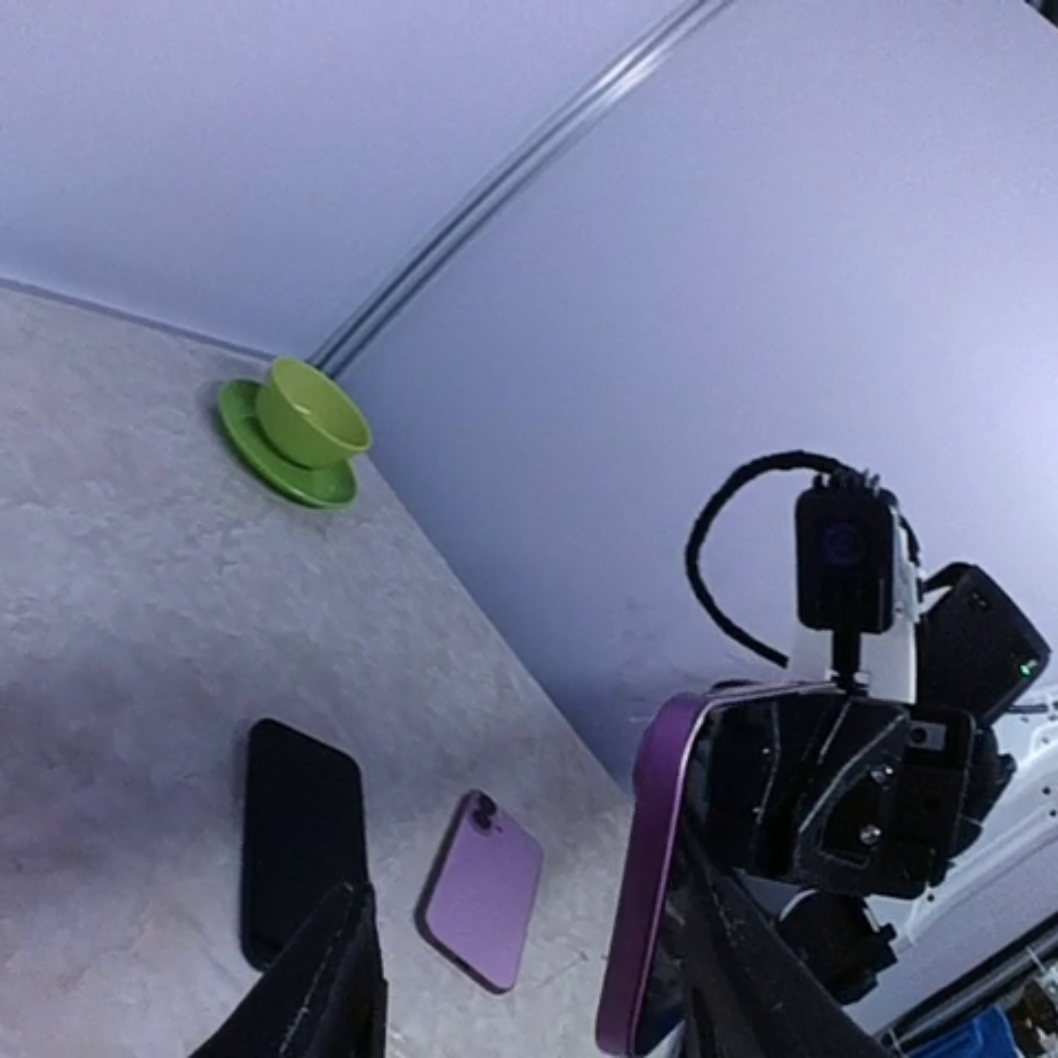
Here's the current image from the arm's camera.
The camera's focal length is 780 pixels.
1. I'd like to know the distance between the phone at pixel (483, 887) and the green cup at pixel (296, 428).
About 14.8in.
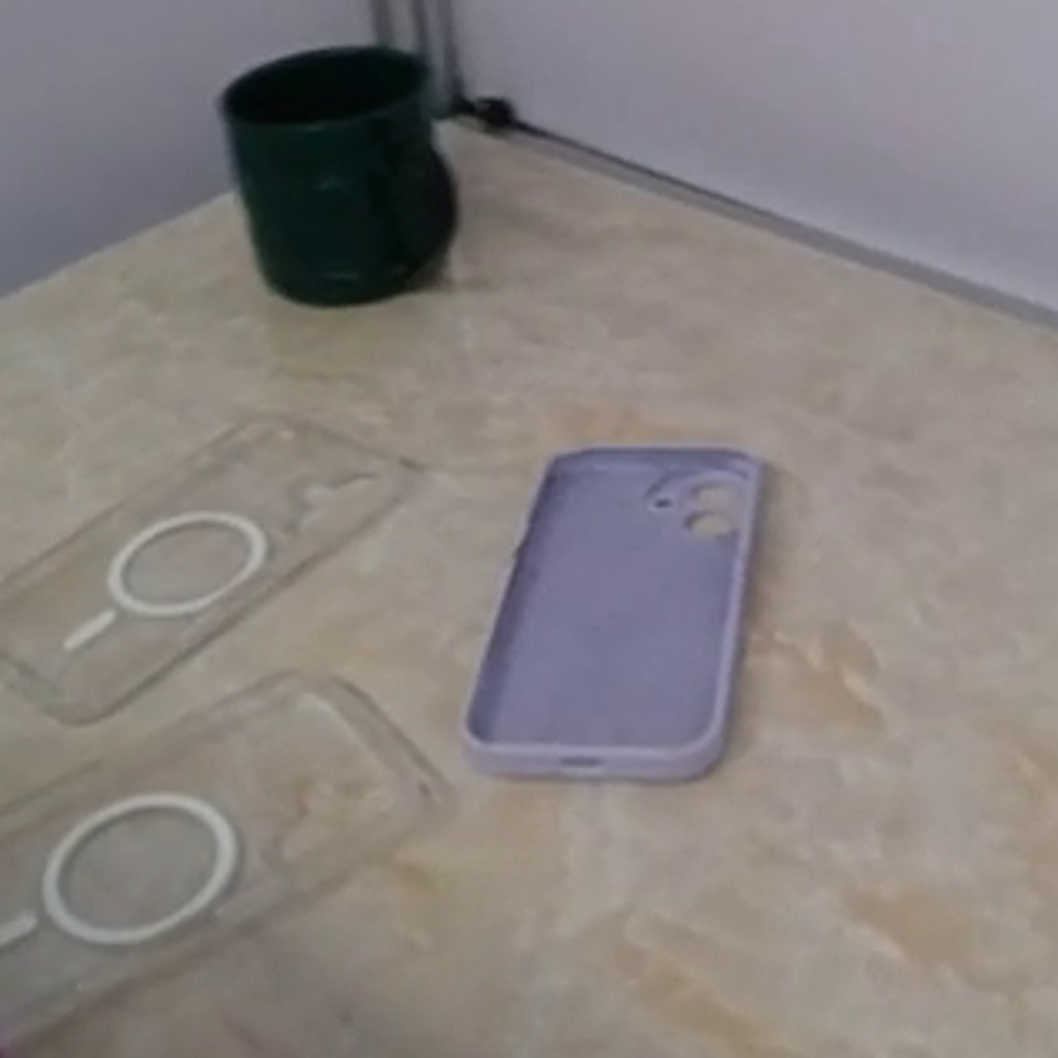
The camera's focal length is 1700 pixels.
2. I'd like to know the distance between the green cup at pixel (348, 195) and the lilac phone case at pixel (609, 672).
About 10.5in.
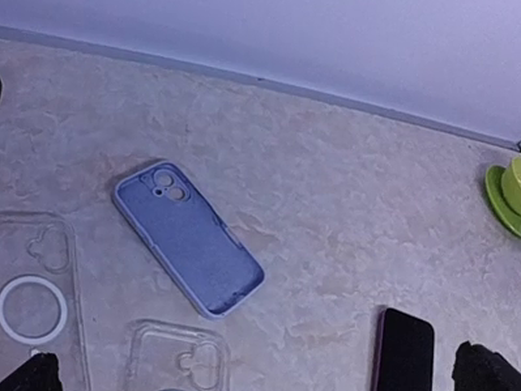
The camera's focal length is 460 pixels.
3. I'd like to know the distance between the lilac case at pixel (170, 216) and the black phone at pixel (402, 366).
About 10.6in.
